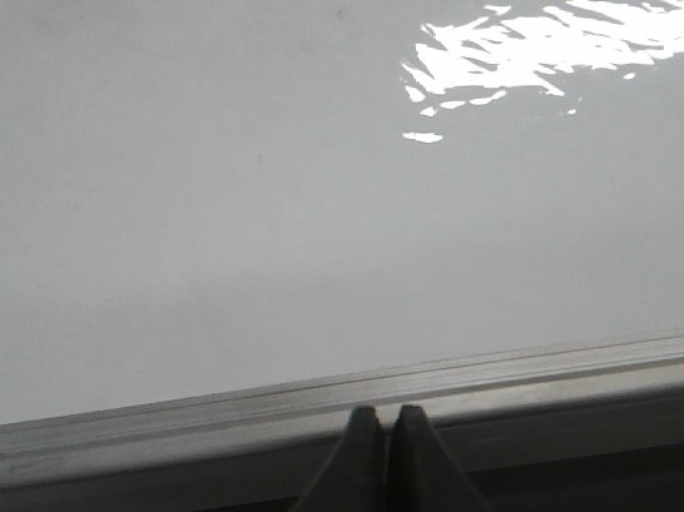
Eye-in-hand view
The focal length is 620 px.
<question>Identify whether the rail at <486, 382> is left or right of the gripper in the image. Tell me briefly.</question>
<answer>right</answer>
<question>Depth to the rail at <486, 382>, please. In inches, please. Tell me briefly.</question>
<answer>Around 7.5 in.</answer>
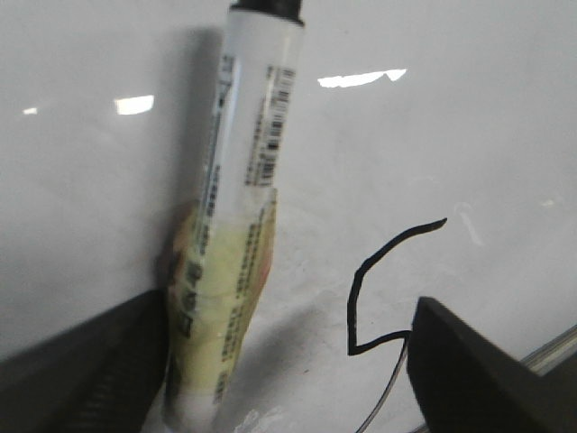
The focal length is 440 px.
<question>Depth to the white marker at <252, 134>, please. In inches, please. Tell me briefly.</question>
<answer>Around 3.2 in.</answer>
